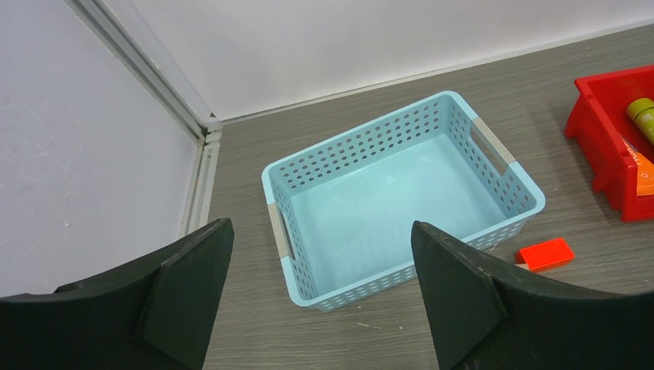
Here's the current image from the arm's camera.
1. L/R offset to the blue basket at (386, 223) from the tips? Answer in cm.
right by 8.8 centimetres
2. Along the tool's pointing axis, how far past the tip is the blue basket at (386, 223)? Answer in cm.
17.8 centimetres
